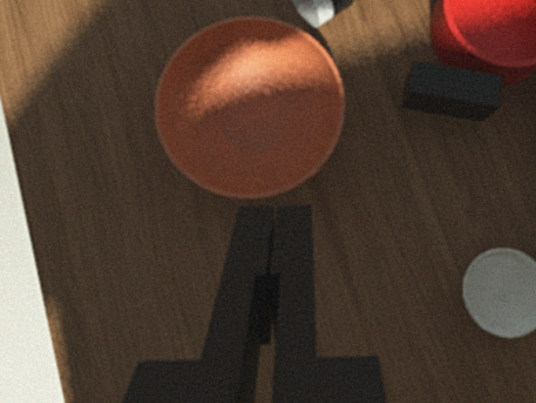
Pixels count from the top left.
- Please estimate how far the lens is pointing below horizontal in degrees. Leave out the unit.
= 82
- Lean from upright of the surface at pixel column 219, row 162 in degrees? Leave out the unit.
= 55
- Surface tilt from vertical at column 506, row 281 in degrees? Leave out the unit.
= 90
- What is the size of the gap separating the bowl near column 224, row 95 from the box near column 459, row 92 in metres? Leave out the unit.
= 0.057
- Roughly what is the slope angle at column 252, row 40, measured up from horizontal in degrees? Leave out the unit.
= 60
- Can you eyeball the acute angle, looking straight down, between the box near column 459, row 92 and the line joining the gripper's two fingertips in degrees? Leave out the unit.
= 12
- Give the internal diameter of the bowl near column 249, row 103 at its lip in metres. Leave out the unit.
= 0.144
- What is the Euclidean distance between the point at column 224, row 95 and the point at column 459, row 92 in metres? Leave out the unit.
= 0.202
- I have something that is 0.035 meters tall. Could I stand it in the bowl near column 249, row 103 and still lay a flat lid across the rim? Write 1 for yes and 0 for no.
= 1
